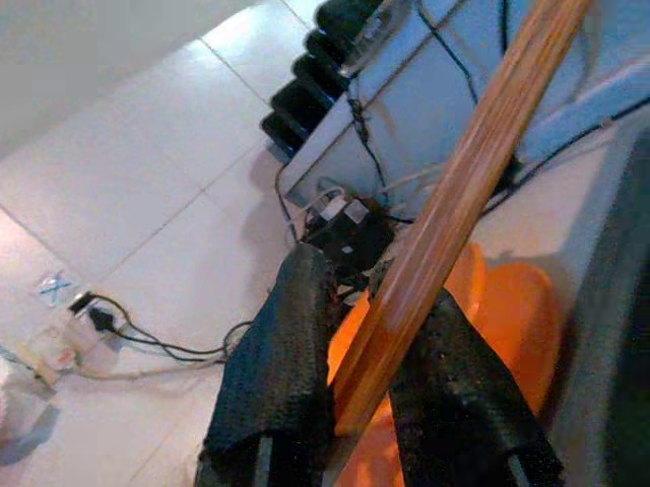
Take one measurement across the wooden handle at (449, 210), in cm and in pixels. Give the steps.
Real span ≈ 1.0 cm
Endpoints: (428, 199), (474, 223)
Apparent span = √((474 - 428)² + (223 - 199)²) = 52 px
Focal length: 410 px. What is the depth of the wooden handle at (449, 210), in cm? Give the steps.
Depth = focal length × real span / apparent span = 410 × 1.0 / 52 = 7.9 cm
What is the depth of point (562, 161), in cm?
43.5
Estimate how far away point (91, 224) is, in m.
0.744
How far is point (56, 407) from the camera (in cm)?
65.5
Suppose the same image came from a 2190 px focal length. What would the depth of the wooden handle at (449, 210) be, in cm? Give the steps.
Depth = focal length × real span / apparent span = 2190 × 1.0 / 52 = 42.1 cm
